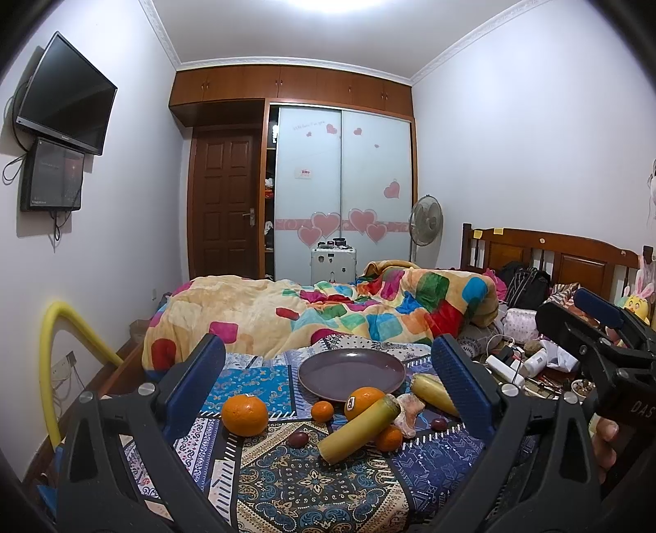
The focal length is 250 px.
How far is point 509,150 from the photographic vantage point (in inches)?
47.32

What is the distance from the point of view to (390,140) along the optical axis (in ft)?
7.506

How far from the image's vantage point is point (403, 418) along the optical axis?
28.3 centimetres

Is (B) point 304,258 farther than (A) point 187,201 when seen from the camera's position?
No

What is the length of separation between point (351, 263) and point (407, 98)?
1959 mm

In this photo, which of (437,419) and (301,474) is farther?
(437,419)

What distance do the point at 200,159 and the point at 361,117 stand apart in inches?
72.49

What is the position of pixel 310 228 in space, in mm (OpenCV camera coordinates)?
(-165, -330, 2277)

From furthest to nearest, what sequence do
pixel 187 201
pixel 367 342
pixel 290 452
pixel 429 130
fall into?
1. pixel 187 201
2. pixel 429 130
3. pixel 367 342
4. pixel 290 452

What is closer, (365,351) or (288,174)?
(365,351)

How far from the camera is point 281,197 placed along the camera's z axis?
86.38 inches

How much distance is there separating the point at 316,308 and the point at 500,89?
1.856 metres

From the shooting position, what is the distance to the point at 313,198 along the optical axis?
2.247 metres

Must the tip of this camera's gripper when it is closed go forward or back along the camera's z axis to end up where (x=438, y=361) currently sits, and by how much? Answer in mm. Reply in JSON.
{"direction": "back", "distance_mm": 29}

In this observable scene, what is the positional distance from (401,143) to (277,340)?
7.774 feet

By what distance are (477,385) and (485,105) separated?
2047 millimetres

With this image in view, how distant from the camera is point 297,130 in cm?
211.5

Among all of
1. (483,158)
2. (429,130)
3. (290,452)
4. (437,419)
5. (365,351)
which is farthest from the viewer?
(429,130)

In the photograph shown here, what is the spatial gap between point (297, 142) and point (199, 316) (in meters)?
1.922

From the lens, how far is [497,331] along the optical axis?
0.817 m

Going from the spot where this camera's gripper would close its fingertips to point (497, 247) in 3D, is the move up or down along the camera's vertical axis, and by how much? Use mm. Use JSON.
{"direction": "up", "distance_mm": 148}

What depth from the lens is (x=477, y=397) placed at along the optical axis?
0.220ft

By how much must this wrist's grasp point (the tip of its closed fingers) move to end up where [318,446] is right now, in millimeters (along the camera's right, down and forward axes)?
(-11, 176, 106)

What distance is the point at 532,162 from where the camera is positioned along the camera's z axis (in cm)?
104.2

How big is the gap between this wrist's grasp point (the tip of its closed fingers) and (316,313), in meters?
0.707

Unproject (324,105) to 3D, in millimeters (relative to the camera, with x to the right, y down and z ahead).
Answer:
(-44, -1520, 2064)

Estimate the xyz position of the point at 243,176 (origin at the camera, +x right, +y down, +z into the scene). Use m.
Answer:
(-0.952, -0.990, 2.596)
